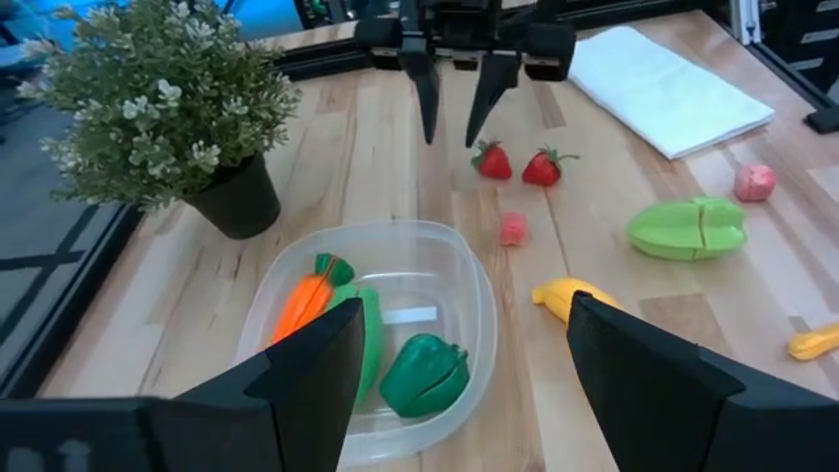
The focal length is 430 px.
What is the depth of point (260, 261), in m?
0.409
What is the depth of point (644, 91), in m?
0.470
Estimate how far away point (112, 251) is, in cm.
44.6
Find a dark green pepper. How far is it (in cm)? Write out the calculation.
Pixel: (426, 379)
Edges: (403, 416), (448, 344)
Size in the image = √((448 - 403)² + (416 - 344)²) = 85 px
Physical size ≈ 5.1 cm
Distance from the camera = focal length × physical size / size in the image = 430 × 5.1 / 85 = 25.8 cm
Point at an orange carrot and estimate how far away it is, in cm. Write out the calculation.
Pixel: (307, 300)
Edges: (271, 340), (340, 260)
Size in the image = √((340 - 271)² + (340 - 260)²) = 106 px
Physical size ≈ 7.8 cm
Distance from the camera = focal length × physical size / size in the image = 430 × 7.8 / 106 = 31.6 cm
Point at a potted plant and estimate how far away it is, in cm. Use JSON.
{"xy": [178, 100], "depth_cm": 28.4}
